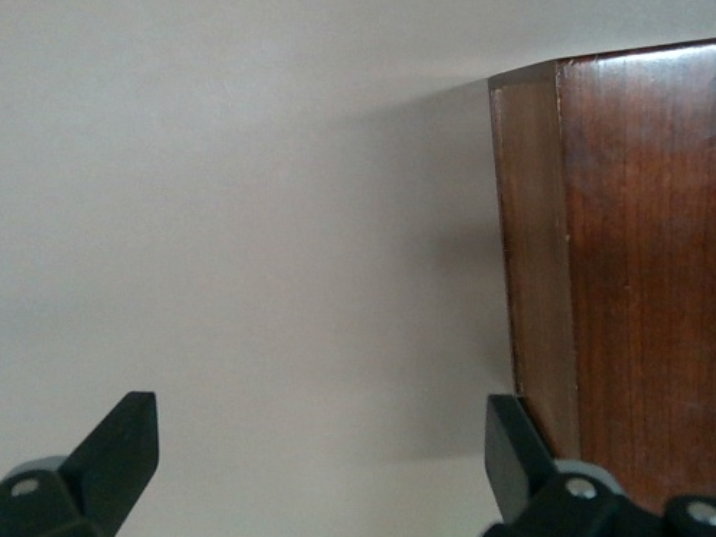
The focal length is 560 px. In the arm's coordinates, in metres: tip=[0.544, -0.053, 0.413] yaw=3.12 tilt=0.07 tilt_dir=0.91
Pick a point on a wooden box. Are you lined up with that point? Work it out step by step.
Wooden box: at (656, 169)
Spot straight below the gripper: (363, 214)
Gap right in the picture ≈ 0.194 m
Gap up in the picture ≈ 0.059 m
Picture right, in the arm's axes = (cos(yaw), sin(yaw)) = (cos(3.12), sin(3.12)) = (-1.000, 0.022)
Picture up, in the arm's axes = (-sin(yaw), cos(yaw)) = (-0.022, -1.000)
Move = gap right × picture right + gap up × picture up = 0.194 × (-1.000, 0.022) + 0.059 × (-0.022, -1.000) = (-0.195, -0.055) m
Target = tip + move = (0.544, -0.053) + (-0.195, -0.055) = (0.349, -0.108) m
Length of the move = √((-0.195)² + (-0.055)²) = 0.203 m
Lined up (within 0.02 m)? 0.203 ≥ 0.02, so no
